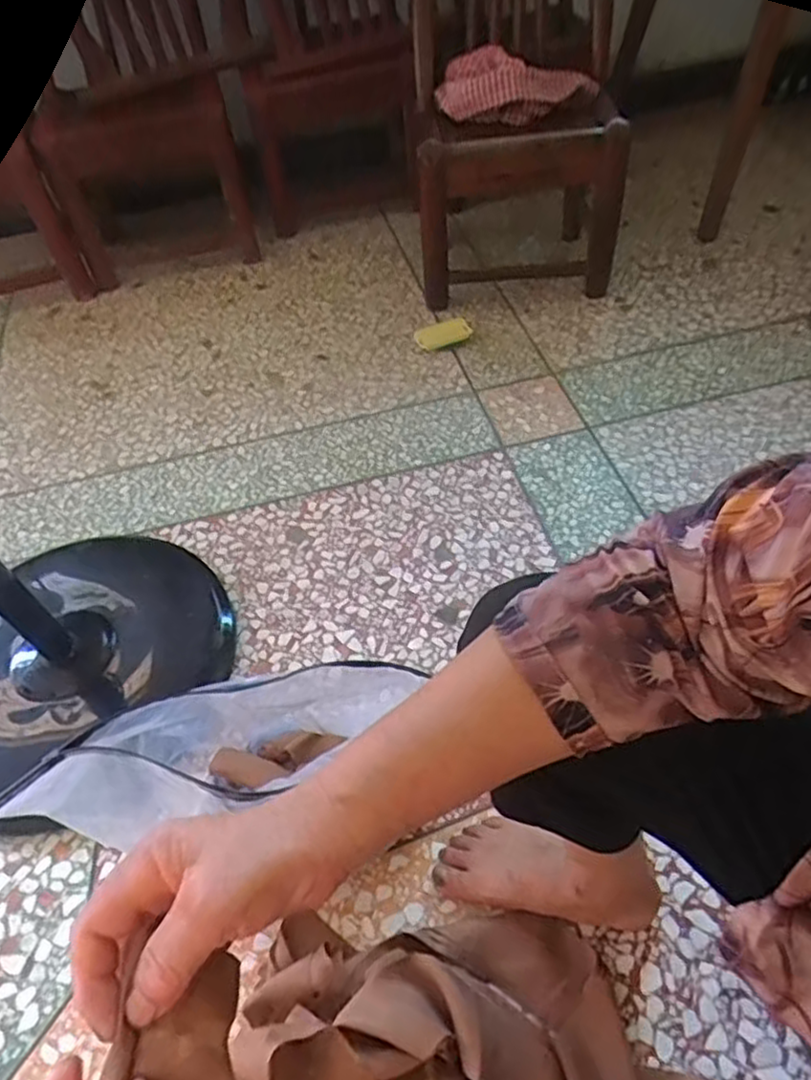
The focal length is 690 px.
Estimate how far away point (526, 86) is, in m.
1.076
